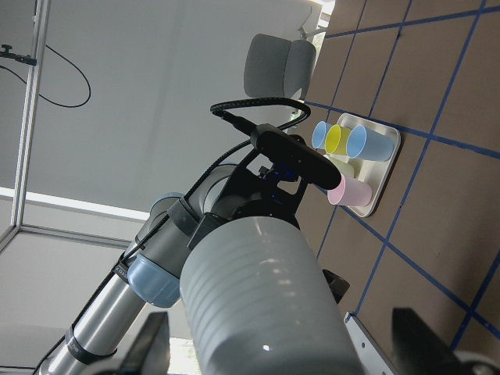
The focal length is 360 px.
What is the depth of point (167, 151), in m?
2.33
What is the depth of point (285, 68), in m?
2.18
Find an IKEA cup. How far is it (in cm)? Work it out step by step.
Location: (336, 142)
Edge pixels: (334, 153), (340, 126)
Size in the image = sqrt((340 - 334)**2 + (153 - 126)**2) = 28 px
True size ~ 7.0 cm
Distance from the camera = focal length * true size / size in the image = 360 * 7.0 / 28 = 90.0 cm
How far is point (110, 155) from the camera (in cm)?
229.0
